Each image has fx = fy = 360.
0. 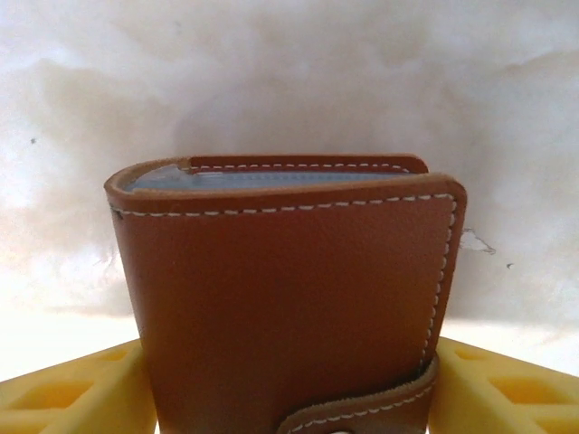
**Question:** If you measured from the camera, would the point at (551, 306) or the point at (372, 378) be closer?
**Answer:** point at (372, 378)

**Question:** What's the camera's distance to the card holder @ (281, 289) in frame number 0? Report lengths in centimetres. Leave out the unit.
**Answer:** 6.9

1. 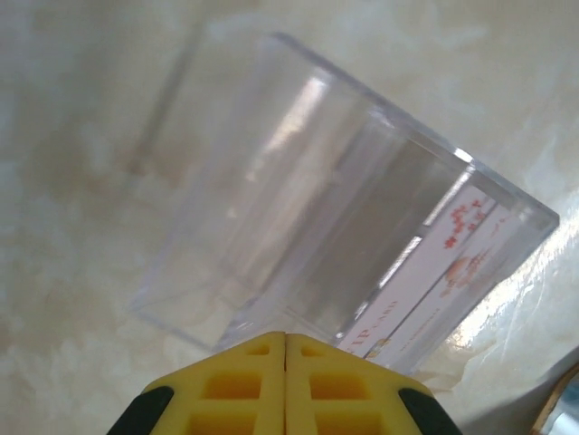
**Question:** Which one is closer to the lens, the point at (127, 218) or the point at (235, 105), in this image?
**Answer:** point at (235, 105)

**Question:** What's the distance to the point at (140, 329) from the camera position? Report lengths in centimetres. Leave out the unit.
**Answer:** 20.4

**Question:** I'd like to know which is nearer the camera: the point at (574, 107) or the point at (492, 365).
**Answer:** point at (574, 107)

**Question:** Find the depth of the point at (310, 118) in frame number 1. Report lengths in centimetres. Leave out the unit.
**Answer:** 15.6

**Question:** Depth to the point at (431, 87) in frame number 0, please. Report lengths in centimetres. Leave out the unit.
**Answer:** 8.6

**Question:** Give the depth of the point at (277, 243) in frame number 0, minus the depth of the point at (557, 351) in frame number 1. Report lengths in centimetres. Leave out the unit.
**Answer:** -9.6

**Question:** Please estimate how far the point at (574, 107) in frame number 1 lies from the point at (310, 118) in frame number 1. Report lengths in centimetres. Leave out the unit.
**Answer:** 10.2

